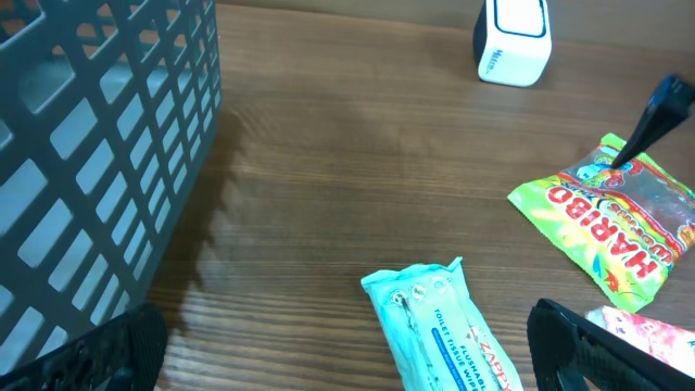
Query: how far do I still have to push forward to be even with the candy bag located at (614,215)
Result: approx. 0.221 m
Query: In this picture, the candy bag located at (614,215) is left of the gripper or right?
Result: right
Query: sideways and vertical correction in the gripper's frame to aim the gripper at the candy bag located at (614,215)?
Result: 0.253 m right, 0.091 m down
